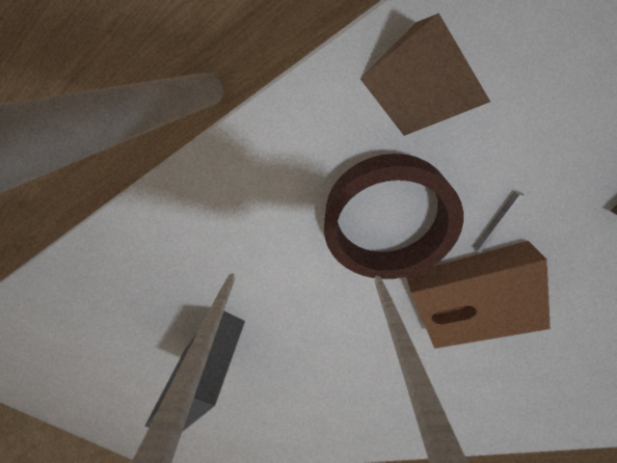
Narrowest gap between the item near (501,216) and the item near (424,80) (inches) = 3
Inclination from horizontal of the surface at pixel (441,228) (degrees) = 90
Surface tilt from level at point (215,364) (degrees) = 90
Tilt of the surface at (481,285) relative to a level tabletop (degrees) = 0
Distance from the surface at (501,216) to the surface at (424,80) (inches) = 5
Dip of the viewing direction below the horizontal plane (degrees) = 55
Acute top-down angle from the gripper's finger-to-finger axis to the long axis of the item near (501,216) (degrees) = 80
